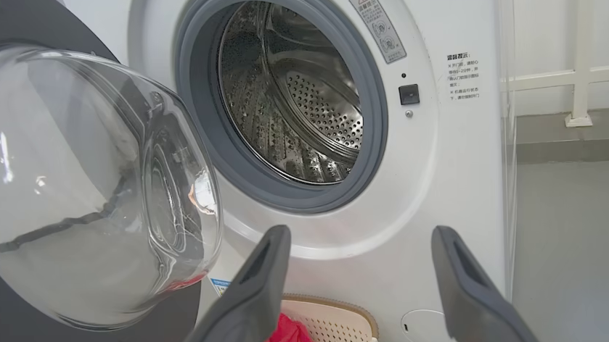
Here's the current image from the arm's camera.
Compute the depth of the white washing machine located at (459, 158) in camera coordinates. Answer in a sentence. Its depth is about 0.364 meters.
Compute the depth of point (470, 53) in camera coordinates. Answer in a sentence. Its depth is about 0.313 meters.
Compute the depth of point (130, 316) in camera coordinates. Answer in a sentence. Its depth is about 0.337 meters.
